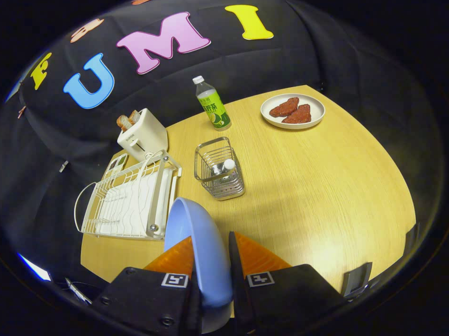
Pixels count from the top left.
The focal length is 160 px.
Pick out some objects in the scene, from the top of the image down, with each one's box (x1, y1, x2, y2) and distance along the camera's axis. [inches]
green bottle: [193, 76, 231, 131], 14.9 in
white plate: [260, 94, 325, 129], 14.3 in
brown meat piece: [269, 97, 299, 117], 16.2 in
brown meat piece: [282, 104, 311, 124], 14.4 in
white toaster: [117, 108, 168, 162], 17.7 in
bread slice: [117, 115, 132, 132], 17.8 in
white dish rack: [74, 150, 182, 239], 16.3 in

